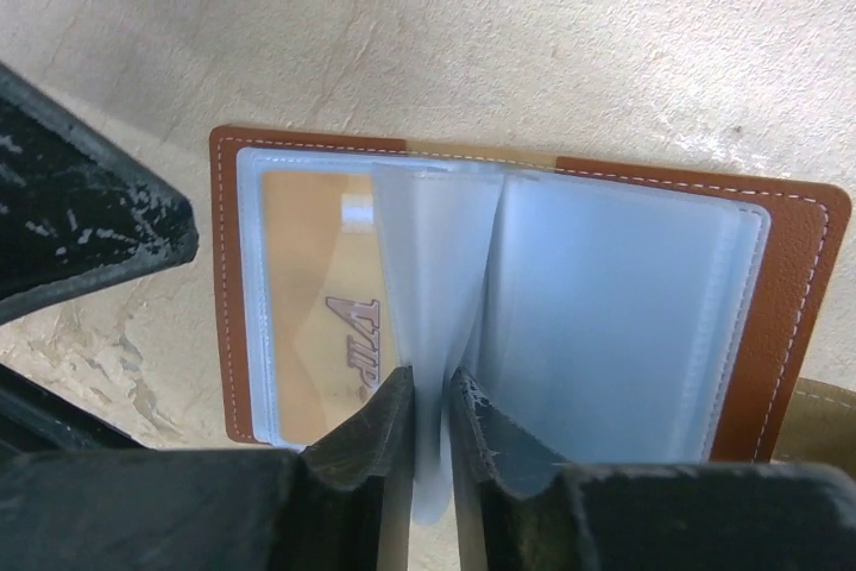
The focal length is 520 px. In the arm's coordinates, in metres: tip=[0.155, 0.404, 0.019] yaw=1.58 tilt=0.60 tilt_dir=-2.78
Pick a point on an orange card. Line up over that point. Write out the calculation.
Orange card: pixel (312, 309)
Spot straight below the gripper: (442, 368)
Gap right in the picture ≈ -0.039 m
Gap up in the picture ≈ 0.018 m
Picture right, in the arm's axes = (cos(yaw), sin(yaw)) = (cos(1.58), sin(1.58)) = (-0.009, 1.000)
Picture up, in the arm's axes = (-sin(yaw), cos(yaw)) = (-1.000, -0.009)
Move = gap right · picture right + gap up · picture up = -0.039 · (-0.009, 1.000) + 0.018 · (-1.000, -0.009) = (-0.018, -0.039) m
Goal = tip + move = (0.155, 0.404) + (-0.018, -0.039) = (0.137, 0.365) m
Length of the move = √((-0.018)² + (-0.039)²) = 0.043 m
Lined up before the move (within 0.02 m)? 0.043 ≥ 0.02, so no
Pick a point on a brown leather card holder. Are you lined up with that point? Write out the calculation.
Brown leather card holder: pixel (787, 299)
Spot straight below the gripper: (442, 368)
Gap right in the picture ≈ 0.089 m
Gap up in the picture ≈ 0.029 m
Picture right, in the arm's axes = (cos(yaw), sin(yaw)) = (cos(1.58), sin(1.58)) = (-0.009, 1.000)
Picture up, in the arm's axes = (-sin(yaw), cos(yaw)) = (-1.000, -0.009)
Move = gap right · picture right + gap up · picture up = 0.089 · (-0.009, 1.000) + 0.029 · (-1.000, -0.009) = (-0.030, 0.089) m
Goal = tip + move = (0.155, 0.404) + (-0.030, 0.089) = (0.125, 0.493) m
Length of the move = √((-0.030)² + 0.089²) = 0.094 m
Lined up (within 0.02 m)? 0.094 ≥ 0.02, so no
